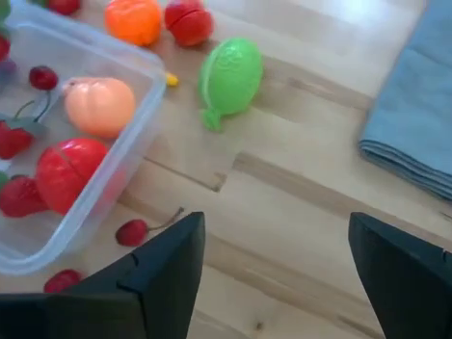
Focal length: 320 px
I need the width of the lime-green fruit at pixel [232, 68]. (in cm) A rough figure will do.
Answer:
I'd put it at 5 centimetres.
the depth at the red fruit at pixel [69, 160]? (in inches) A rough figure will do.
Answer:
Estimated at 9 inches.
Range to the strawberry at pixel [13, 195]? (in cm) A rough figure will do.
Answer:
I'd say 23 centimetres.
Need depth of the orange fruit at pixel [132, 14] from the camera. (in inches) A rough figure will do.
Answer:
Looks like 11 inches.
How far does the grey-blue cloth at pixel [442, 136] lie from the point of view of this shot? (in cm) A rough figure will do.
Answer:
It's 27 centimetres away.
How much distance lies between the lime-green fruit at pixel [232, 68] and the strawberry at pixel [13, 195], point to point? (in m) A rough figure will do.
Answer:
About 0.19 metres, straight-line.
